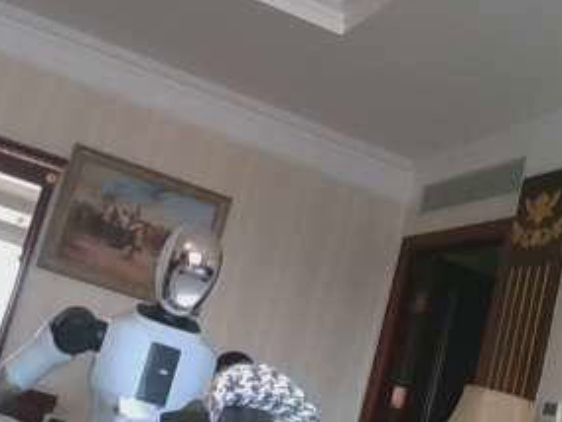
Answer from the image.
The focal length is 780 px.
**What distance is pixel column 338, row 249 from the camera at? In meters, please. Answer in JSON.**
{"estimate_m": 4.0}

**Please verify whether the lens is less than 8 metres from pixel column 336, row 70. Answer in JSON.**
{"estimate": true}

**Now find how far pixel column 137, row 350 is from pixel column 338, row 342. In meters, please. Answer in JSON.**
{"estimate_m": 2.3}

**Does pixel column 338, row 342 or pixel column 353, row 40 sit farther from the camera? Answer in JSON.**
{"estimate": "pixel column 338, row 342"}

